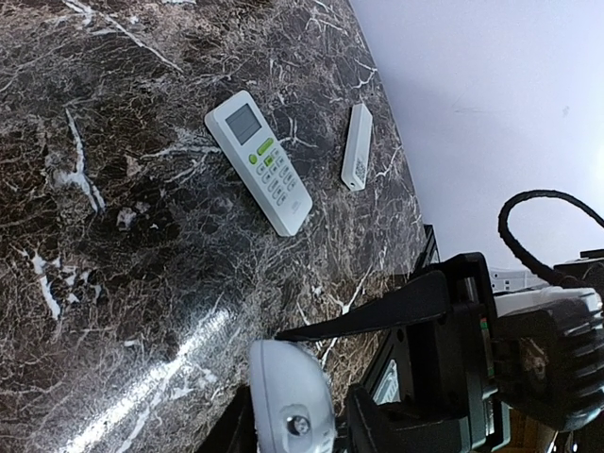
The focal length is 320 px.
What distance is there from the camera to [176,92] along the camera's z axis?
0.766 ft

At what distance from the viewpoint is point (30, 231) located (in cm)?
14.2

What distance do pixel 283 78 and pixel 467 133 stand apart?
49.9 centimetres

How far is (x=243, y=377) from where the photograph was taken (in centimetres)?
25.6

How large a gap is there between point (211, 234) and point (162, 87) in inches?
4.89

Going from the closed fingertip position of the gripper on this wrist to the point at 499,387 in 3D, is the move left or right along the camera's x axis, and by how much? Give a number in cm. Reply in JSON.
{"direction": "right", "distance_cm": 8.8}

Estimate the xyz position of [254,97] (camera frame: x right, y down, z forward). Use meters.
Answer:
(-0.040, -0.131, 0.307)

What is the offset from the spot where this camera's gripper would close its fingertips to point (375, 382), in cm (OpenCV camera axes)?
(12.2, 18.3, 35.6)

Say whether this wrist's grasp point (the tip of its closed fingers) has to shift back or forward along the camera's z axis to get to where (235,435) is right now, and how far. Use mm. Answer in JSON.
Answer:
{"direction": "back", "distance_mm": 27}

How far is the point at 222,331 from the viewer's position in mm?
246

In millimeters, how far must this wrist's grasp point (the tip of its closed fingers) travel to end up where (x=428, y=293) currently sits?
76

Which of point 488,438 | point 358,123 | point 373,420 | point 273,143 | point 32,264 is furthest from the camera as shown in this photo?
point 358,123

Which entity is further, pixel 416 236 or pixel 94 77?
pixel 416 236

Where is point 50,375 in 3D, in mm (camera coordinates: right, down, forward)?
(-142, 86, 138)

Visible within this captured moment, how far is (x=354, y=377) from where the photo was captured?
401mm

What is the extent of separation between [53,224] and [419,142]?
73.1 cm

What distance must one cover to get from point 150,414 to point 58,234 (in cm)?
13.5

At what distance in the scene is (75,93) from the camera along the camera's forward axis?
16.7 centimetres

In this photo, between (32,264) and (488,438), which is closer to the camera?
(488,438)

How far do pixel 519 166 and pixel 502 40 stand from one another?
0.28 m

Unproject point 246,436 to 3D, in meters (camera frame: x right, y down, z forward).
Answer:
(-0.013, 0.060, 0.079)

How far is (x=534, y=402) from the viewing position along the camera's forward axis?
7.3 centimetres

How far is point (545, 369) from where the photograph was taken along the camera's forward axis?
0.07 meters

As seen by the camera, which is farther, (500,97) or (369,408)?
(500,97)

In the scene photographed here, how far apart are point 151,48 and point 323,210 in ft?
0.84

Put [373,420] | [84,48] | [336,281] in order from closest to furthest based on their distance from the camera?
1. [373,420]
2. [84,48]
3. [336,281]

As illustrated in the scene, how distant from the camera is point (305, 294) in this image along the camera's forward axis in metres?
0.34
